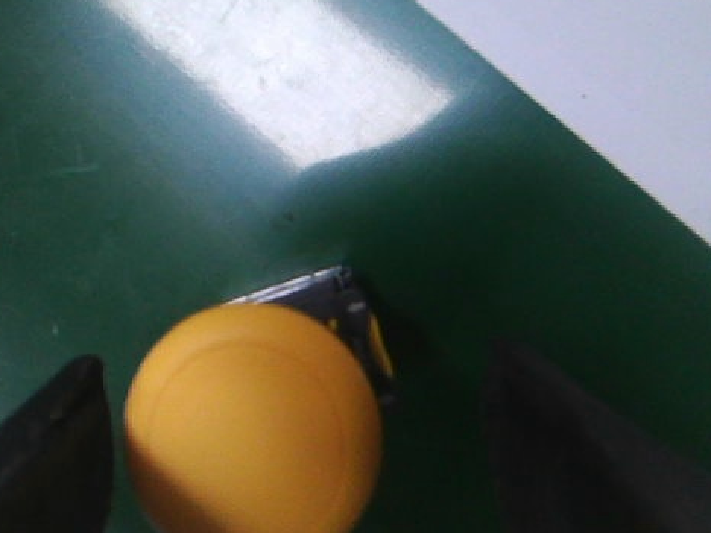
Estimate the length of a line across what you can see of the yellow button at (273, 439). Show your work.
Real size ≈ 3.5 cm
Edges: (126, 439), (380, 439)
Apparent size = 380 - 126 = 254 px
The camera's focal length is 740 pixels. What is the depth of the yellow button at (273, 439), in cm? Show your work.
Distance from the camera = focal length * real size / apparent size = 740 * 3.5 / 254 = 10.2 cm
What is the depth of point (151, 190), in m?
0.172
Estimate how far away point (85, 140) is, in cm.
17.4
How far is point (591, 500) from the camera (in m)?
0.081
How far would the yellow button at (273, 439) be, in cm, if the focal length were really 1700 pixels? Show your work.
Distance from the camera = focal length * real size / apparent size = 1700 * 3.5 / 254 = 23.4 cm
